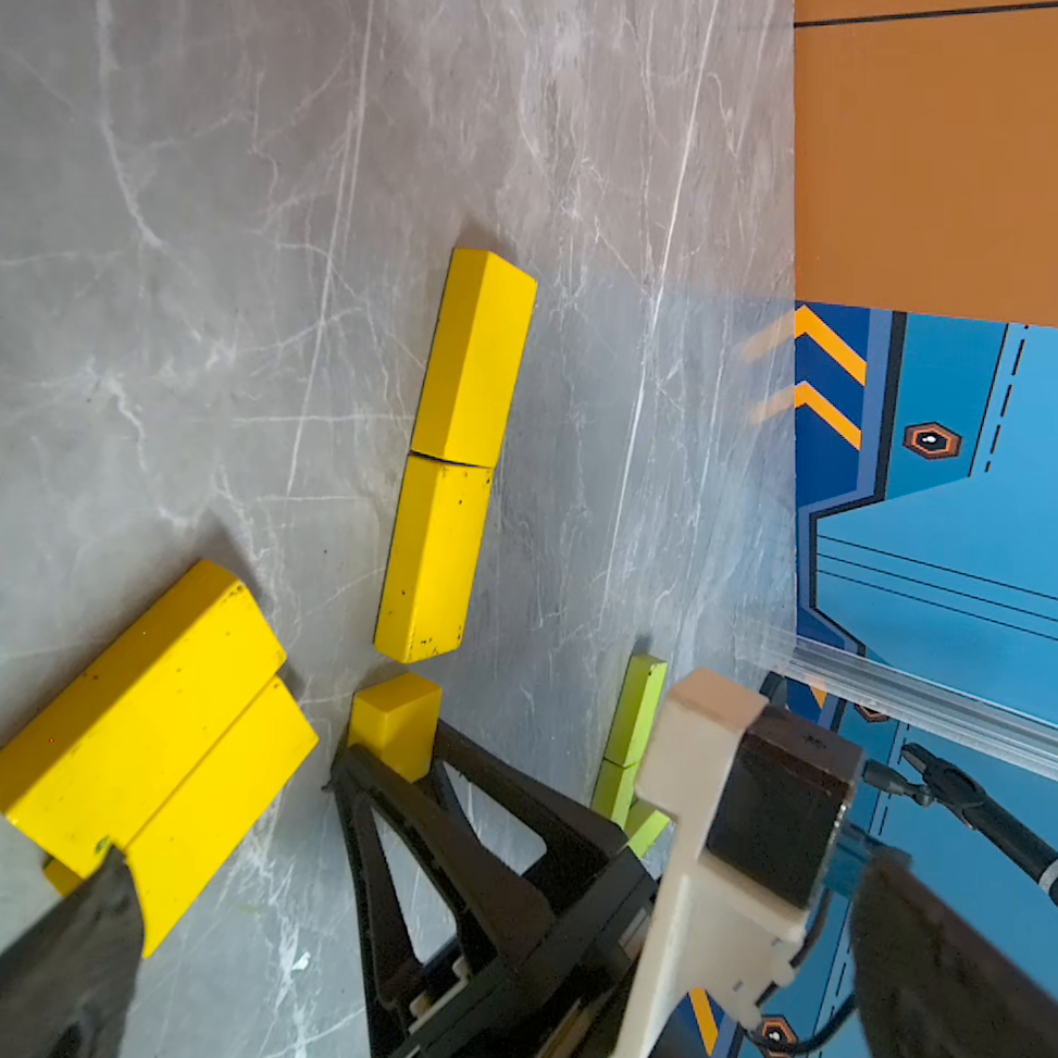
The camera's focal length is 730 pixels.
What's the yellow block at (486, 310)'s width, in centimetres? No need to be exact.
approx. 3 cm
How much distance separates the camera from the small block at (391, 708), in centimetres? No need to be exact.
approx. 23 cm
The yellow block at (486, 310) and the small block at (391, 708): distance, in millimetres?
approx. 119 mm
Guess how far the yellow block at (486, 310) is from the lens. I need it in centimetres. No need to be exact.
approx. 22 cm
